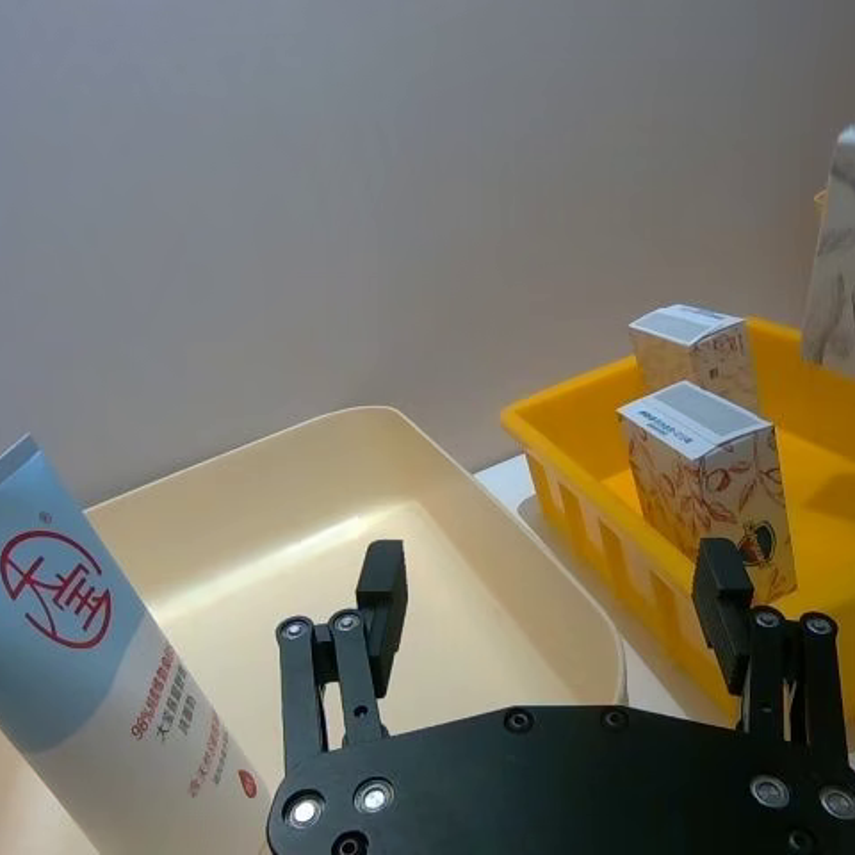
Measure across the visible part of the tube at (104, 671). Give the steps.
Actual size ≈ 5.3 cm
Edge pixels: (8, 736), (162, 633)
Size in the image = √((162 − 8)² + (736 − 633)²) = 185 px
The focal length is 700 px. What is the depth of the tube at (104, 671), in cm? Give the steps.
Depth = focal length × actual size ÷ size in the image = 700 × 5.3 ÷ 185 = 20.1 cm
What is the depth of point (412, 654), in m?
0.345
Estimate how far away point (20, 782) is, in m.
0.319
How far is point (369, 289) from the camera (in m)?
0.450
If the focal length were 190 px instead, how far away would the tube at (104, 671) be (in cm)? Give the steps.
Depth = focal length × actual size ÷ size in the image = 190 × 5.3 ÷ 185 = 5.4 cm
